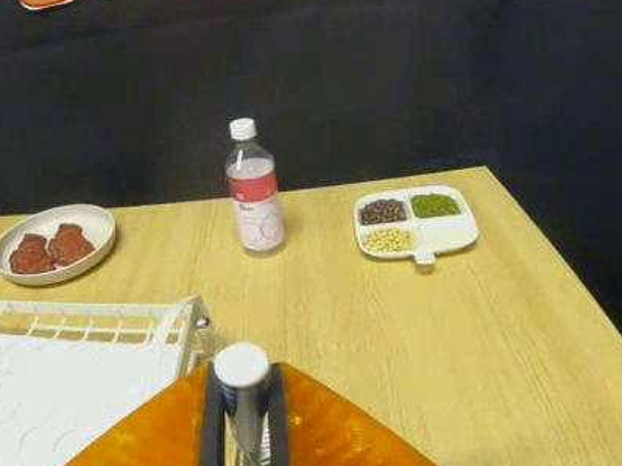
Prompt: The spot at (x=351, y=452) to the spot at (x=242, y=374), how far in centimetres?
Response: 3.5 centimetres

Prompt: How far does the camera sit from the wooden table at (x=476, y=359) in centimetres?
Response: 43.9 centimetres

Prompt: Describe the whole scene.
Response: A light wooden table stands in front of a dark backdrop, with a plastic bottle, a bowl holding two reddish-brown pieces, and a divided white dish on it. A white rack-like object is at the lower left. Orange parts of the gripper show at the bottom edge.

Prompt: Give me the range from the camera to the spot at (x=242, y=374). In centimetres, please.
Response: 12.1 centimetres

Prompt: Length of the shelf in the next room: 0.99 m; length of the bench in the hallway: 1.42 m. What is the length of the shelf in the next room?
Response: 0.99 m

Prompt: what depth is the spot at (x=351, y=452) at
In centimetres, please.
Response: 10.3 centimetres

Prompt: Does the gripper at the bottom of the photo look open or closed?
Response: It looks closed, with its two orange sides meeting around the middle.

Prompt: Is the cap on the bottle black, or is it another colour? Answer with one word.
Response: White

